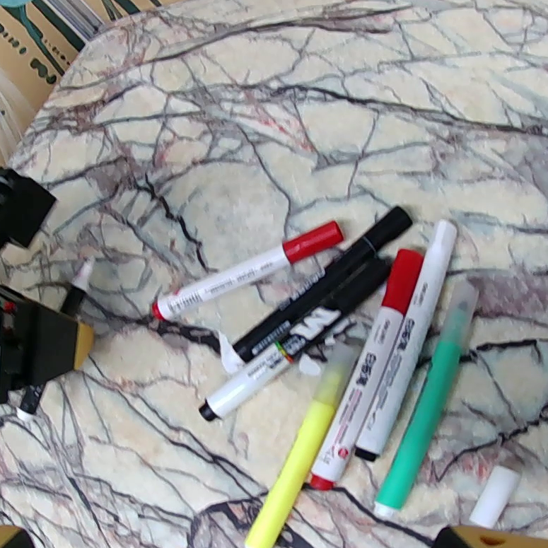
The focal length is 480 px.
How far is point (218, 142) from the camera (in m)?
0.402
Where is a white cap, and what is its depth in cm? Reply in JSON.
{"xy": [503, 480], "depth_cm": 19.1}
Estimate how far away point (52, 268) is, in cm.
44.9
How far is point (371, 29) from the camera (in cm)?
37.4
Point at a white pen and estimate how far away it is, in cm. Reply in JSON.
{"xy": [397, 379], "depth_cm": 23.9}
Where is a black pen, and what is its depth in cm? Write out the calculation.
Position in the image: (393, 223)
Endpoints: (239, 356), (407, 212)
Size in the image = sqrt((407 - 239)**2 + (356 - 212)**2) = 221 px
Real size ~ 13.7 cm
Depth = focal length * real size / size in the image = 480 * 13.7 / 221 = 29.8 cm
